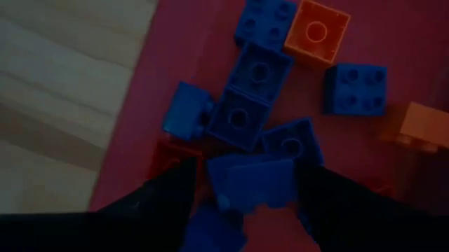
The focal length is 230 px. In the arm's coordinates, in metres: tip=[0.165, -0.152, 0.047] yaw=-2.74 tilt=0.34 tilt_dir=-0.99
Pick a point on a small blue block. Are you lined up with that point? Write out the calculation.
Small blue block: pixel (354, 81)
Going straight down, the gripper lands at: (248, 162)
Offset right in the image ≈ 0.067 m
Offset up in the image ≈ 0.046 m
Image right, in the arm's axes = (cos(yaw), sin(yaw)) = (cos(-2.74), sin(-2.74)) = (-0.920, -0.391)
Image up, in the arm's axes = (-sin(yaw), cos(yaw)) = (0.391, -0.920)
Move = offset right · image right + offset up · image up = 0.067 · (-0.920, -0.391) + 0.046 · (0.391, -0.920) = (-0.044, -0.069) m
Goal = tip + move = (0.165, -0.152) + (-0.044, -0.069) = (0.121, -0.221) m
Length of the move = √((-0.044)² + (-0.069)²) = 0.082 m
Lined up (within 0.02 m)? 0.082 ≥ 0.02, so no
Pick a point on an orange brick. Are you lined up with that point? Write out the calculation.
Orange brick: pixel (320, 22)
Going straight down, the gripper lands at: (248, 162)
Offset right in the image ≈ 0.047 m
Offset up in the image ≈ 0.084 m
Image right, in the arm's axes = (cos(yaw), sin(yaw)) = (cos(-2.74), sin(-2.74)) = (-0.920, -0.391)
Image up, in the arm's axes = (-sin(yaw), cos(yaw)) = (0.391, -0.920)
Move = offset right · image right + offset up · image up = 0.047 · (-0.920, -0.391) + 0.084 · (0.391, -0.920) = (-0.010, -0.096) m
Goal = tip + move = (0.165, -0.152) + (-0.010, -0.096) = (0.155, -0.248) m
Length of the move = √((-0.010)² + (-0.096)²) = 0.097 m
Lined up (within 0.02 m)? 0.097 ≥ 0.02, so no
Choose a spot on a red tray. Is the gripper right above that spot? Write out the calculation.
Red tray: pixel (396, 37)
Going straight down, the gripper lands at: (248, 162)
Offset right in the image ≈ 0.106 m
Offset up in the image ≈ 0.081 m
Image right, in the arm's axes = (cos(yaw), sin(yaw)) = (cos(-2.74), sin(-2.74)) = (-0.920, -0.391)
Image up, in the arm's axes = (-sin(yaw), cos(yaw)) = (0.391, -0.920)
Move = offset right · image right + offset up · image up = 0.106 · (-0.920, -0.391) + 0.081 · (0.391, -0.920) = (-0.066, -0.116) m
Goal = tip + move = (0.165, -0.152) + (-0.066, -0.116) = (0.099, -0.268) m
Length of the move = √((-0.066)² + (-0.116)²) = 0.133 m
Lined up (within 0.02 m)? 0.133 ≥ 0.02, so no
